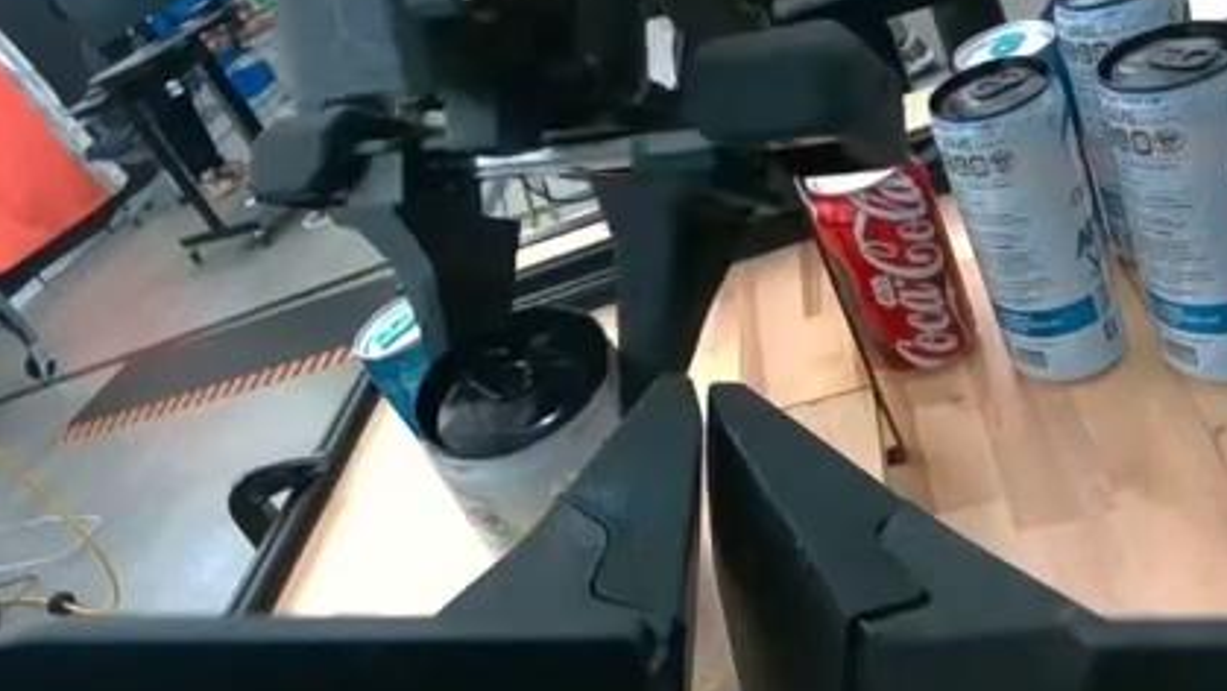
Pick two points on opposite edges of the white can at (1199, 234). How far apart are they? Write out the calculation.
True span: about 15.7 cm
Endpoints: (1172, 28), (1218, 379)
Span in pixels = sqrt((1218 - 1172)^2 + (379 - 28)^2) = 354 px
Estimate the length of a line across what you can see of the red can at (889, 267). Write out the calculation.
True span: about 5.6 cm
Endpoints: (845, 282), (951, 247)
Span in pixels = sqrt((951 - 845)^2 + (282 - 247)^2) = 112 px
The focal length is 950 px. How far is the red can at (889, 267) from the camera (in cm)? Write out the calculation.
Distance = focal length * true span / span in pixels = 950 * 5.6 / 112 = 47.5 cm
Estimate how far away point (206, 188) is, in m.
4.948
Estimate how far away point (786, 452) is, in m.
0.085
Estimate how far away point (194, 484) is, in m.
2.765
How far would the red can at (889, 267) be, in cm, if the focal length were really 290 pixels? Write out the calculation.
Distance = focal length * true span / span in pixels = 290 * 5.6 / 112 = 14.5 cm
